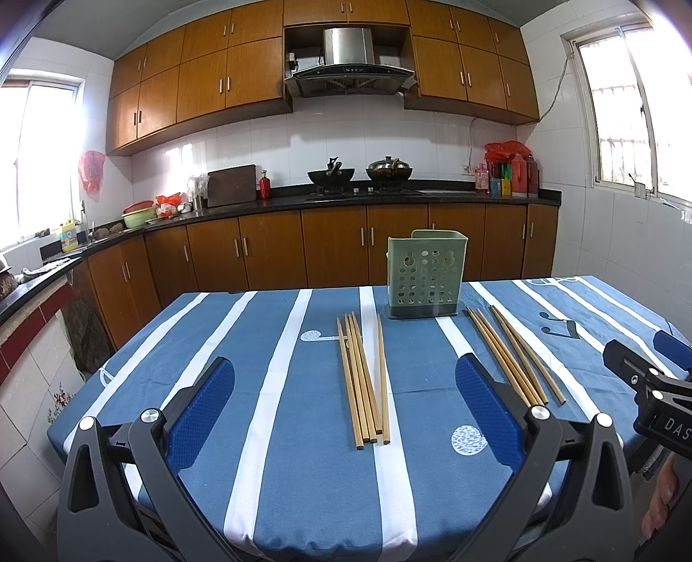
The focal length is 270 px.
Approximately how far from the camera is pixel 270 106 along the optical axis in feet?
4.926

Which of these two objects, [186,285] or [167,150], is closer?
[186,285]

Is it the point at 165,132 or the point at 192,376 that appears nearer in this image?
the point at 192,376

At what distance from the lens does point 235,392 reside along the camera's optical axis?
290mm

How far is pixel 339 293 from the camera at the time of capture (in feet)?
1.856

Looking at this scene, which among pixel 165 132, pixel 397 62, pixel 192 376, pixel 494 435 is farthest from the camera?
pixel 397 62

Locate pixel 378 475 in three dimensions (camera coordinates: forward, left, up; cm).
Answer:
(18.6, -2.9, -16.9)

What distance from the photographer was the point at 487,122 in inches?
70.36

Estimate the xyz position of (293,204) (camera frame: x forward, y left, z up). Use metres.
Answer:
(1.451, 0.290, 0.433)

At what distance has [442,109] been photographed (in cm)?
168.5

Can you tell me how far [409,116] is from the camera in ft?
5.825

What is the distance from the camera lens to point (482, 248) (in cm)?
159.4

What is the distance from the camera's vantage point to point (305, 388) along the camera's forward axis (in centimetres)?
30.2

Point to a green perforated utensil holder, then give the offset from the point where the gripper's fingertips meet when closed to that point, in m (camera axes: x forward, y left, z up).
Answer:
(426,277), offset (0.292, -0.133, 0.041)

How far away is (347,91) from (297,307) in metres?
1.829

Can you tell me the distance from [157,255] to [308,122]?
1454mm

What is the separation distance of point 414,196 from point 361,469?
150.0 centimetres

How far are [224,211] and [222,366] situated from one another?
5.309 ft
